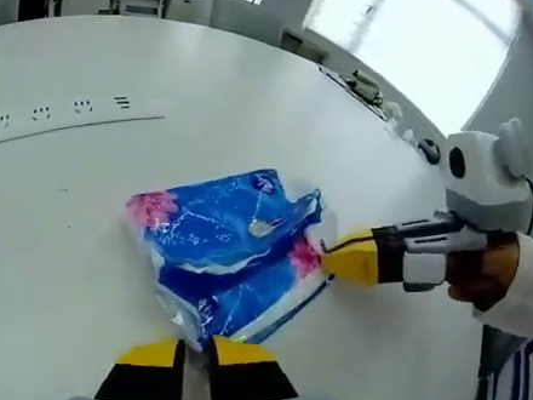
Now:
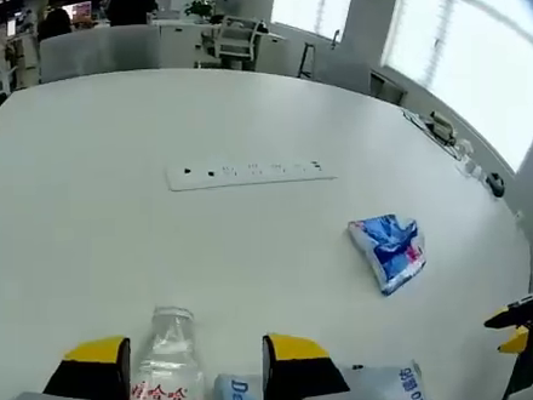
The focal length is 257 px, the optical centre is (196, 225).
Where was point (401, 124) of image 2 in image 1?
[316, 79]
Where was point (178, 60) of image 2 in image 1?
hidden
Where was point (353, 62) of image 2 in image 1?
[263, 15]
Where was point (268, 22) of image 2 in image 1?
out of view
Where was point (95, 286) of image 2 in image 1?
out of view
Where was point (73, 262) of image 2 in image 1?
out of view
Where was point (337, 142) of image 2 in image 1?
[193, 73]
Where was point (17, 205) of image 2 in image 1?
out of view
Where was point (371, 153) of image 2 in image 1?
[253, 89]
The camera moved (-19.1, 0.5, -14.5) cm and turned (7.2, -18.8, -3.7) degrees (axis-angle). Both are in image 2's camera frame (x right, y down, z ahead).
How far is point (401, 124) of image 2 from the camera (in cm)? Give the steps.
Same point in image 1: (316, 79)
Lens distortion: too large to triangulate
Depth by eye ≈ 75.4 cm
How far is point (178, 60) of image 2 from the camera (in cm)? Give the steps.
Same point in image 1: hidden, so can't triangulate
Depth by eye ≈ 252.9 cm
